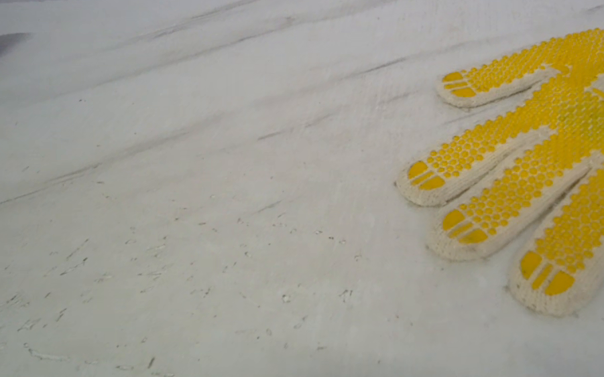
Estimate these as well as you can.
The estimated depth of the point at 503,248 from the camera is 18 cm.
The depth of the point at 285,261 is 20 cm.
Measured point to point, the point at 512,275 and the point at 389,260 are 5 cm apart.
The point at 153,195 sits 25 cm from the camera.
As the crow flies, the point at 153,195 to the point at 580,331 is 21 cm.
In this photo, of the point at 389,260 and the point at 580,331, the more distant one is the point at 389,260.
